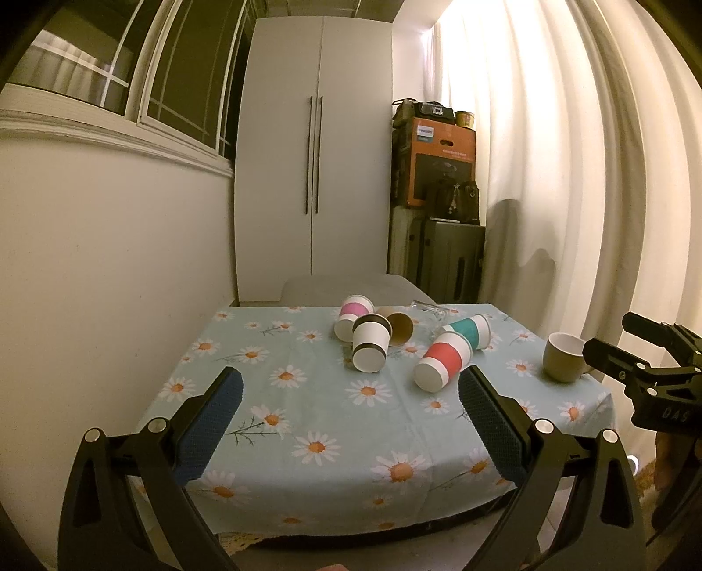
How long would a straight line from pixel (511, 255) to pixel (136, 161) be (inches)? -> approx. 59.6 inches
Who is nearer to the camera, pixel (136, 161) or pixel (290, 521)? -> pixel (290, 521)
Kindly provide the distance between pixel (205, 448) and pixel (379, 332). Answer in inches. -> approx. 15.7 inches
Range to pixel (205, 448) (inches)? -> approx. 2.8 inches
